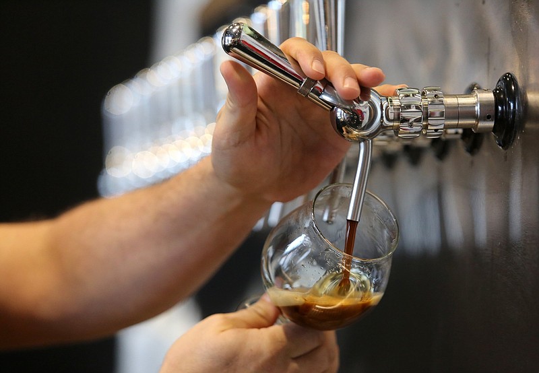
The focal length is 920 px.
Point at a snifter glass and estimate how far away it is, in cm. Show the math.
Position in the image: (327, 262)
Edges: (285, 317), (378, 198)
Size in pixels = √((378 − 285)² + (317 − 198)²) = 151 px
Real size ≈ 9.5 cm
Depth = focal length × real size ÷ size in pixels = 920 × 9.5 ÷ 151 = 57.9 cm
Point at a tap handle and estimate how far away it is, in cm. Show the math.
Position in the image: (314, 90)
Edges: (224, 31), (378, 130)
Size in pixels = √((378 − 224)² + (130 − 31)²) = 183 px
Real size ≈ 11.2 cm
Depth = focal length × real size ÷ size in pixels = 920 × 11.2 ÷ 183 = 56.3 cm
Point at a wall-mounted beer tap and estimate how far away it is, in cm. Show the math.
Position in the image: (388, 110)
Edges: (224, 49), (515, 130)
Size in pixels = √((515 − 224)² + (130 − 49)²) = 302 px
Real size ≈ 18.5 cm
Depth = focal length × real size ÷ size in pixels = 920 × 18.5 ÷ 302 = 56.4 cm
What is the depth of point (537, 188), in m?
0.528
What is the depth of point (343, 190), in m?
0.597
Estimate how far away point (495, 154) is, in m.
0.591
